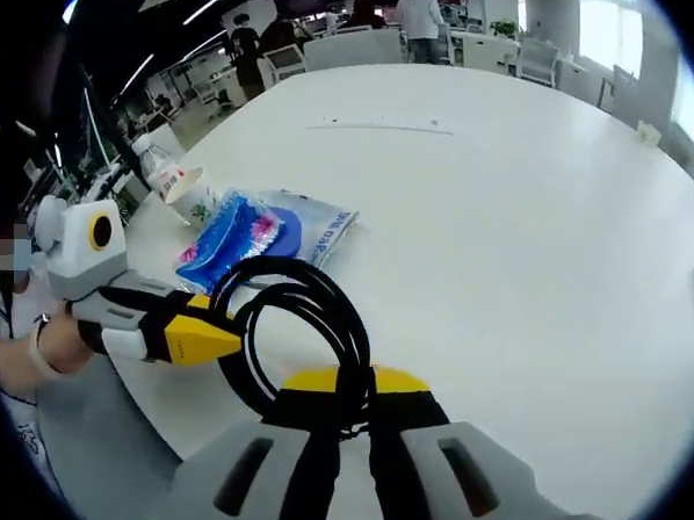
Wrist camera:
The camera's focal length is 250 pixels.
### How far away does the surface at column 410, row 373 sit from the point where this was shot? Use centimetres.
17.4

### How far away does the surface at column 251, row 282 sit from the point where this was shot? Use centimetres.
24.8

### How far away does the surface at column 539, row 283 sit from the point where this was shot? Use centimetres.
18.4

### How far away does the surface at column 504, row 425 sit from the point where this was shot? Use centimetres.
12.9

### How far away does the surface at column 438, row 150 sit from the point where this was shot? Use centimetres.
32.2

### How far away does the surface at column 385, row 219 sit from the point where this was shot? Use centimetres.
26.5

